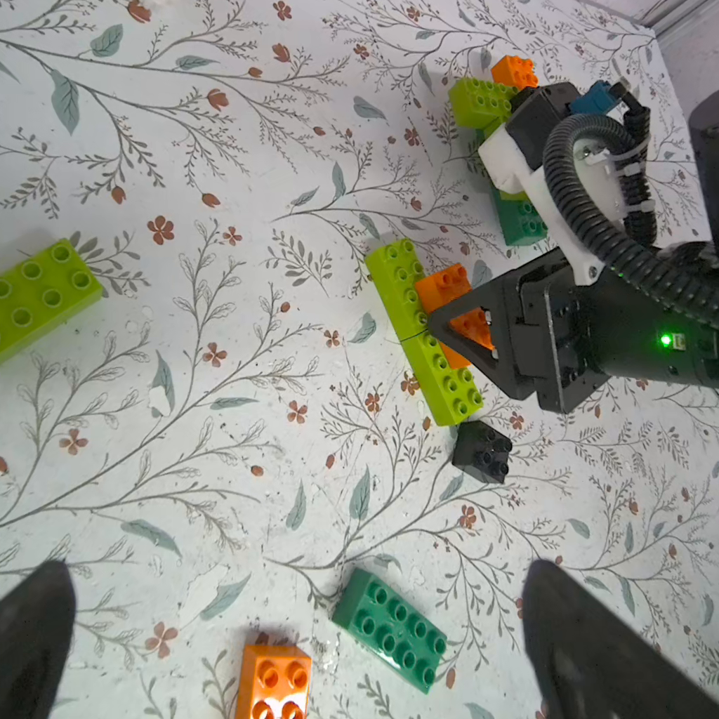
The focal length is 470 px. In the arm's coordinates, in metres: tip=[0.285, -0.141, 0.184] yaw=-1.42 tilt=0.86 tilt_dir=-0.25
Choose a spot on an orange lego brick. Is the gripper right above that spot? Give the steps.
Orange lego brick: pixel (269, 709)
Going straight down, the gripper lands at: (163, 517)
Gap right in the picture ≈ 0.054 m
Gap up in the picture ≈ -0.083 m
Picture right, in the arm's axes = (cos(yaw), sin(yaw)) = (cos(-1.42), sin(-1.42)) = (0.150, -0.989)
Picture up, in the arm's axes = (-sin(yaw), cos(yaw)) = (0.989, 0.150)
Move = gap right · picture right + gap up · picture up = 0.054 · (0.150, -0.989) + (-0.083) · (0.989, 0.150) = (-0.074, -0.066) m
Goal = tip + move = (0.285, -0.141) + (-0.074, -0.066) = (0.211, -0.207) m
Distance to move = √((-0.074)² + (-0.066)²) = 0.099 m
Lined up (within 0.02 m)? 0.099 ≥ 0.02, so no
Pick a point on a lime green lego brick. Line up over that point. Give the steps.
Lime green lego brick: pixel (3, 317)
Going straight down, the gripper lands at: (163, 517)
Gap right in the picture ≈ -0.086 m
Gap up in the picture ≈ 0.089 m
Picture right, in the arm's axes = (cos(yaw), sin(yaw)) = (cos(-1.42), sin(-1.42)) = (0.150, -0.989)
Picture up, in the arm's axes = (-sin(yaw), cos(yaw)) = (0.989, 0.150)
Move = gap right · picture right + gap up · picture up = -0.086 · (0.150, -0.989) + 0.089 · (0.989, 0.150) = (0.075, 0.098) m
Goal = tip + move = (0.285, -0.141) + (0.075, 0.098) = (0.360, -0.043) m
Distance to move = √(0.075² + 0.098²) = 0.123 m
Lined up before moving (within 0.02 m)? 0.123 ≥ 0.02, so no
